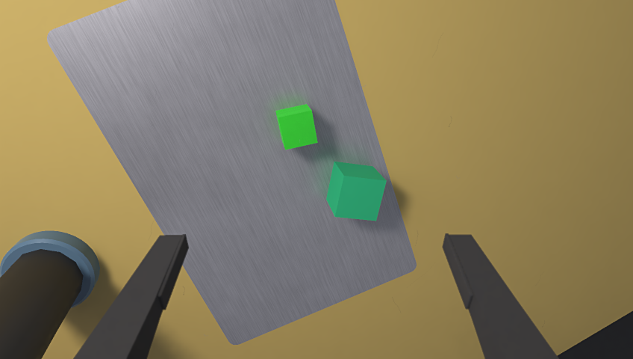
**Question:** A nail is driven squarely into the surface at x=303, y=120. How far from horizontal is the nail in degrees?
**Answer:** 90

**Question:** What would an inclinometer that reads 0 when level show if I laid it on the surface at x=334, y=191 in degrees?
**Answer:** 90

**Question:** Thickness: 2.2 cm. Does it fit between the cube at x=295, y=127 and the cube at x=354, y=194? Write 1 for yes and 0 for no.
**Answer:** 1

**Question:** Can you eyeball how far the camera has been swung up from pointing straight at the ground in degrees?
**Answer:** 23

